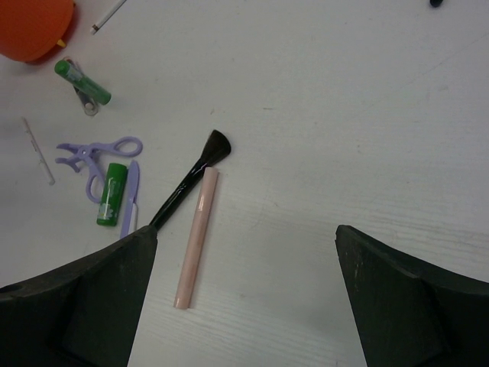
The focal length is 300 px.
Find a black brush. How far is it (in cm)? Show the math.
Position in the image: (216, 151)
Endpoints: (168, 219), (225, 136)
Size in the image = sqrt((225 - 168)^2 + (219 - 136)^2) = 101 px
Actual size ≈ 9.9 cm
Distance from the camera = focal length * actual size / size in the image = 300 * 9.9 / 101 = 29.4 cm
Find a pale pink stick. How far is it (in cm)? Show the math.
Position in the image: (201, 217)
Endpoints: (180, 308), (212, 168)
Size in the image = sqrt((212 - 180)^2 + (308 - 168)^2) = 144 px
Actual size ≈ 12.7 cm
Distance from the camera = focal length * actual size / size in the image = 300 * 12.7 / 144 = 26.5 cm
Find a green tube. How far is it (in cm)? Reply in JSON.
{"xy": [63, 68], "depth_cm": 33.2}
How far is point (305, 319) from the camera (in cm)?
22.6
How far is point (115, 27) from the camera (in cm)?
43.4
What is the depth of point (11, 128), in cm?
45.4
